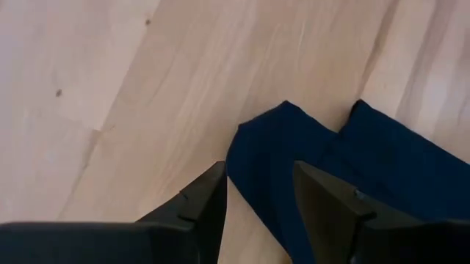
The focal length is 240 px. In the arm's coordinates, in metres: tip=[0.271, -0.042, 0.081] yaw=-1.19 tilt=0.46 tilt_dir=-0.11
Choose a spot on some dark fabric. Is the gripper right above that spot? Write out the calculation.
Dark fabric: at (377, 155)
Where the gripper would land: (225, 163)
Offset right in the picture: about 0.142 m
Offset up in the picture: about 0.006 m
Picture right, in the arm's axes = (cos(yaw), sin(yaw)) = (cos(-1.19), sin(-1.19)) = (0.372, -0.928)
Picture up, in the arm's axes = (-sin(yaw), cos(yaw)) = (0.928, 0.372)
Move = offset right * picture right + offset up * picture up = 0.142 * (0.372, -0.928) + 0.006 * (0.928, 0.372) = (0.058, -0.130) m
Target = tip + move = (0.271, -0.042) + (0.058, -0.130) = (0.329, -0.172) m
Length of the move = sqrt(0.058^2 + (-0.130)^2) = 0.142 m
Lined up (within 0.02 m)? 0.142 >= 0.02, so no
